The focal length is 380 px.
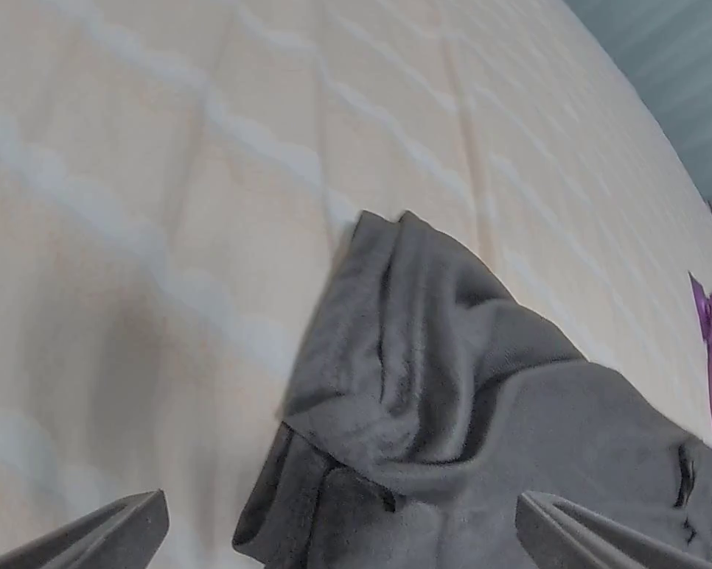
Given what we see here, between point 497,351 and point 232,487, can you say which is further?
point 497,351

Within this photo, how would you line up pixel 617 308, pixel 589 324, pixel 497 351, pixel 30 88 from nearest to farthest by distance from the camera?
pixel 30 88
pixel 497 351
pixel 589 324
pixel 617 308

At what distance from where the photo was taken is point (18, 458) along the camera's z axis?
0.083m

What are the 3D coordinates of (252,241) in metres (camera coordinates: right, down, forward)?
(-0.041, -0.017, 0.149)

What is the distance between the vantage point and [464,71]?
30.6cm

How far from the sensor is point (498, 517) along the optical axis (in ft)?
0.499

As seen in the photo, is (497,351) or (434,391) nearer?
(434,391)

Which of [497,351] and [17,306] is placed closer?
[17,306]

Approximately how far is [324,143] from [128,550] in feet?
0.597

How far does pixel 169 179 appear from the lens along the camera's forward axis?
5.45 inches

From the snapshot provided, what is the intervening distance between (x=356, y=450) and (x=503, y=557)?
98 millimetres

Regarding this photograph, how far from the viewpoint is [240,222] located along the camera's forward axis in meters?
0.149

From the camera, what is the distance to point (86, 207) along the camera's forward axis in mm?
117

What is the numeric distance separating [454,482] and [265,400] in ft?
0.284

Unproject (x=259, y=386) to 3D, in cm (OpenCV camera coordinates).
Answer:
(-3.5, 3.6, 13.1)

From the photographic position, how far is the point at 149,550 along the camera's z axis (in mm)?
74

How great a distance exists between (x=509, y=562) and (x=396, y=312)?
132 millimetres

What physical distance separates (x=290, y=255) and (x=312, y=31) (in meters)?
0.161

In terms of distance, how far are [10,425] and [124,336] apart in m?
0.046

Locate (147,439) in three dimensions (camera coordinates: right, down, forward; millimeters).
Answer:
(-66, 49, 105)

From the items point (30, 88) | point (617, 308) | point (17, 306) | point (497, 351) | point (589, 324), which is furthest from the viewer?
point (617, 308)

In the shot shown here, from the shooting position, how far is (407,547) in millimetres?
126

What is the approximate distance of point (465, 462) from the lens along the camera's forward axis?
0.500 feet
